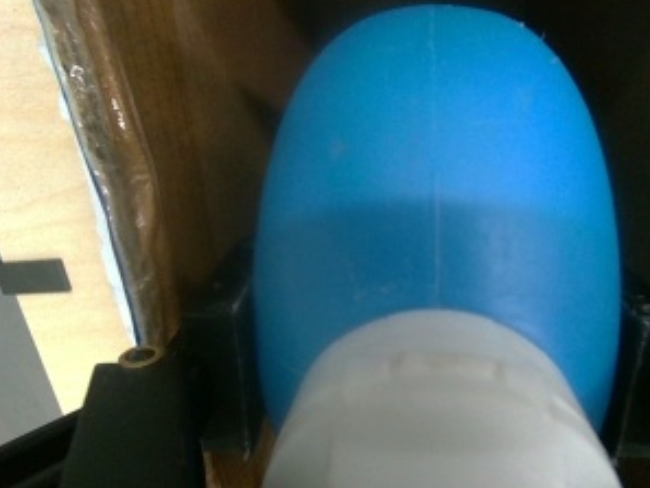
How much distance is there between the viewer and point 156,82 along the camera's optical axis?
0.076 metres

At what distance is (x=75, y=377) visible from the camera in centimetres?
32.7

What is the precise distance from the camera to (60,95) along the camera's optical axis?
0.257m

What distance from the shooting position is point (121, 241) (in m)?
0.071

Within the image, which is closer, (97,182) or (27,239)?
(97,182)

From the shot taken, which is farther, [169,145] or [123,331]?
[123,331]

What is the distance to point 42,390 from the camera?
1188 mm

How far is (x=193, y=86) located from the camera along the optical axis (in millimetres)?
89

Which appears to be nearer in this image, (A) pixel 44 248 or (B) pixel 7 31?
(B) pixel 7 31

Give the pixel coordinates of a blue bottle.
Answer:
(436, 206)

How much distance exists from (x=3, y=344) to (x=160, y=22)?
4.300 feet

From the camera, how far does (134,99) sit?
70 millimetres

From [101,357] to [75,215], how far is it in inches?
3.80

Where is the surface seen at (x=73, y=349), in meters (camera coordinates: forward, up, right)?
(0.318, -0.068, -0.161)

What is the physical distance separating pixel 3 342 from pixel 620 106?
1338mm

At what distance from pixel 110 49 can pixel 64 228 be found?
0.253 metres

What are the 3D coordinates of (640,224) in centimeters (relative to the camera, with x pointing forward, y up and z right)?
(9.8, 0.4, 6.9)

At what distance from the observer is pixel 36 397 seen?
1.199 m
